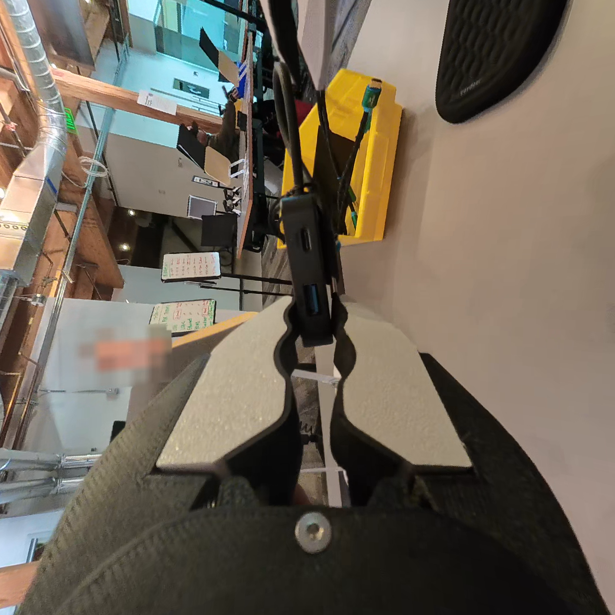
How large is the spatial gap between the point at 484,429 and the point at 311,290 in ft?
0.242

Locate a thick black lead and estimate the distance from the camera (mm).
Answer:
[293, 134], 117 mm

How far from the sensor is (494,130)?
293 mm

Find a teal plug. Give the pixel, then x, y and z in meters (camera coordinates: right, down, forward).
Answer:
(370, 97), at (0.082, -0.264, 0.396)

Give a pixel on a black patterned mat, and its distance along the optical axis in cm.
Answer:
(499, 39), 27.5 cm

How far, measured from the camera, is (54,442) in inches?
142.89

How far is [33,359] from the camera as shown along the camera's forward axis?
11.619 feet

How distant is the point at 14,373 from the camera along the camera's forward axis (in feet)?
10.489

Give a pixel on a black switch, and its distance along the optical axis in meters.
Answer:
(305,246), 0.116 meters

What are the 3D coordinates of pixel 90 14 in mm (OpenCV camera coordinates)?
(-3562, -4769, 5356)

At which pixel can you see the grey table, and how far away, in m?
(518, 277), 0.252 m

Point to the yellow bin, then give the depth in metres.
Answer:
(378, 170), 0.424 metres

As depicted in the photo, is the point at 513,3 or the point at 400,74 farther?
the point at 400,74

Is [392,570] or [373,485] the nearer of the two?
[392,570]

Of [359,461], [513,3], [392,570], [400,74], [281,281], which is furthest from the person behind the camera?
[281,281]

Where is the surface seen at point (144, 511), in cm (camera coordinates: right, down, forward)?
(-3.0, 3.8, 5.4)

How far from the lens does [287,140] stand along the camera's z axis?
0.418 feet

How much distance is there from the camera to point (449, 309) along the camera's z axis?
1.058 ft

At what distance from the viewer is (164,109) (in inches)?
159.62

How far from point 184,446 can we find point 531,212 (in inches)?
11.93

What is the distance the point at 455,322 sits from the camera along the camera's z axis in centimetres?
31.2

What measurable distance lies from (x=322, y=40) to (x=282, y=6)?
1.56 inches

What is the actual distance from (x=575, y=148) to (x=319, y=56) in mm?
198
